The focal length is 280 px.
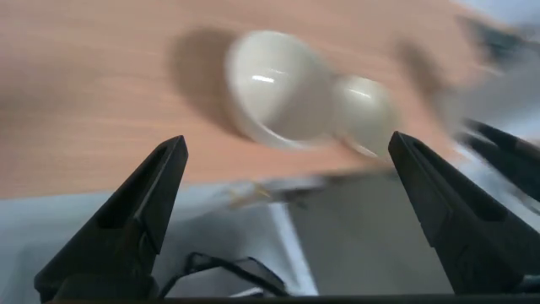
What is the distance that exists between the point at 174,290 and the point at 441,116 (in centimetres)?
78.3

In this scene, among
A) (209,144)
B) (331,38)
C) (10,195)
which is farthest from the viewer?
(331,38)

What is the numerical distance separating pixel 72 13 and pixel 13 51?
6.7 cm

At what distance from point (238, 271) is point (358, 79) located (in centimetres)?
64.9

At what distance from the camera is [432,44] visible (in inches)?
26.22

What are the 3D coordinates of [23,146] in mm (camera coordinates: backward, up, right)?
(-230, 7, -208)

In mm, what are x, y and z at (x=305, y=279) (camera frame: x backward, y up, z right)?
(-1198, -546, 160)

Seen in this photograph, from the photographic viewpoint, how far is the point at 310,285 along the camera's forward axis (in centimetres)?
120.1

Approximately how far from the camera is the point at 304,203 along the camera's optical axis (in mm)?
1055

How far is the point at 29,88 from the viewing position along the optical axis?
0.797 ft

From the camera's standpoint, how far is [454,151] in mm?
583

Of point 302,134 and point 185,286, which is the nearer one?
point 302,134

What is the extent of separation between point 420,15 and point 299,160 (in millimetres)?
574

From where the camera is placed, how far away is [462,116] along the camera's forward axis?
0.55m

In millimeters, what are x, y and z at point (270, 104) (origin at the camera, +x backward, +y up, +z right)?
(-380, 70, 2)

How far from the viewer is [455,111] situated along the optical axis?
0.56 meters

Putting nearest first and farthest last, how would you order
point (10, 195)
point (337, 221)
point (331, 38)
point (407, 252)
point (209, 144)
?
point (10, 195) < point (209, 144) < point (331, 38) < point (407, 252) < point (337, 221)

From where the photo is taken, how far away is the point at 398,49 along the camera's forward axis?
0.58 meters

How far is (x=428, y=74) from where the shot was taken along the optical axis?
2.036 ft

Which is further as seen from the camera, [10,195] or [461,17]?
[461,17]

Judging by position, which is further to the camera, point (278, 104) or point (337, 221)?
point (337, 221)

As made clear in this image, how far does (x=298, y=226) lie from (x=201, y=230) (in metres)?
0.38

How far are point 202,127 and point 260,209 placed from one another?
910 mm
